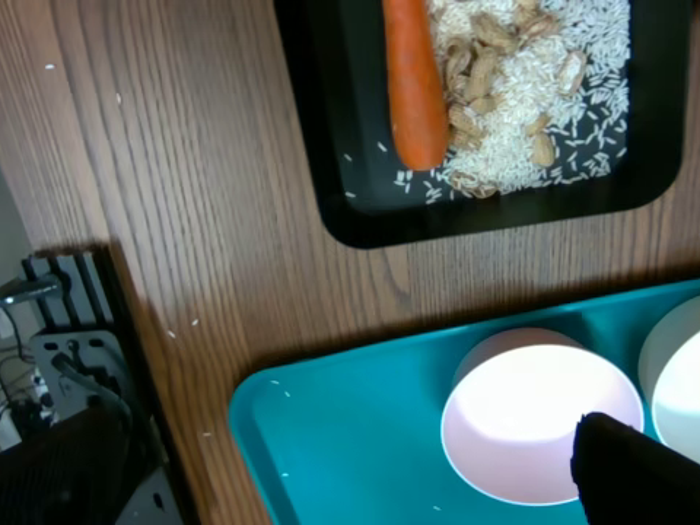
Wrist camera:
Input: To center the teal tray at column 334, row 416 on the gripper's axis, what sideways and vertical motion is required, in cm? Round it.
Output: Move 1cm left and 19cm down.
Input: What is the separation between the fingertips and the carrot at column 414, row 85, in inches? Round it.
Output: Estimated at 8in.
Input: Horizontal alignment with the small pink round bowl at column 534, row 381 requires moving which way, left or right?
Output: The small pink round bowl at column 534, row 381? right.
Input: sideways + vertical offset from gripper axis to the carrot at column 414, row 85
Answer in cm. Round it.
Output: Move the gripper 3cm right and 5cm up.
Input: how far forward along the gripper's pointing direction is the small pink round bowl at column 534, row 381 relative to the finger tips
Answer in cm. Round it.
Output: About 19cm.
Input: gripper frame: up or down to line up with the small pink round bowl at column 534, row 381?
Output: The gripper should go down.
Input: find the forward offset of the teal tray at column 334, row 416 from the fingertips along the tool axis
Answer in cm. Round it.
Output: Roughly 20cm ahead of the tips.
